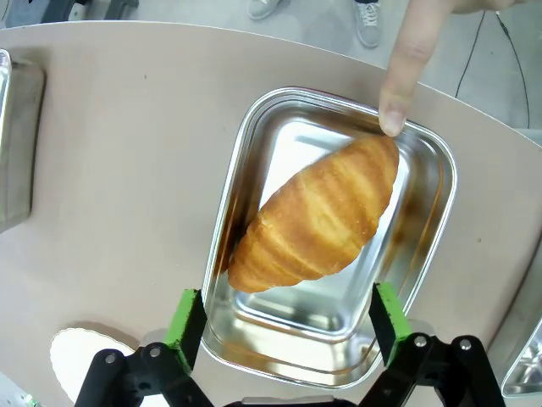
- I'm trying to tell which is farther from the camera, the surface at (x=364, y=263) or the surface at (x=417, y=380).
- the surface at (x=364, y=263)
- I'm trying to tell which is farther from the camera, the surface at (x=426, y=137) or the surface at (x=135, y=42).
- the surface at (x=135, y=42)
- I'm trying to tell which is farther from the camera, the surface at (x=331, y=20) or the surface at (x=62, y=370).
- the surface at (x=331, y=20)
- Looking at this photo, what's the depth of the surface at (x=371, y=175)?
- 0.174m
- Tell me the distance between the surface at (x=426, y=137) and the surface at (x=364, y=263).
- 0.108m
